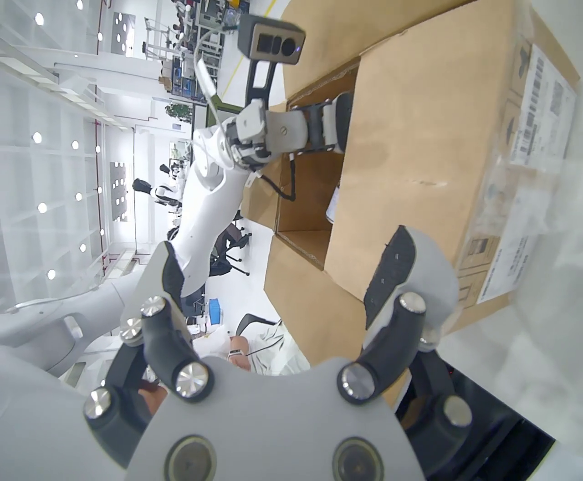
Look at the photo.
Estimate the distance from the camera to the spot at pixel (x=143, y=310). Report lengths in centimeters.
Answer:
7.6 centimeters
distance from camera to the box located at (x=410, y=149)? Report lengths in centimeters.
Answer:
16.1 centimeters
Please estimate how far the spot at pixel (x=144, y=235) lies from the box located at (x=410, y=149). Report lengths in centimeters.
Answer:
750.8 centimeters
Camera distance of the spot at pixel (x=507, y=176)? Report lengths in centimeters.
Answer:
13.0 centimeters
What distance is the spot at pixel (x=469, y=44) from the camera at? Report lengths in centimeters.
Answer:
11.9 centimeters
Can you tell me whether the spot at pixel (x=119, y=209) or the spot at pixel (x=495, y=114) is closer to the camera?
Answer:
the spot at pixel (x=495, y=114)
Estimate the distance from the camera to the spot at pixel (x=231, y=255). Report lengths in centimeters.
Answer:
344.7 centimeters
Tell me how far into the scene the spot at pixel (x=144, y=235) sits, measured from the camera. Report lengths in centimeters.
Answer:
638.9 centimeters
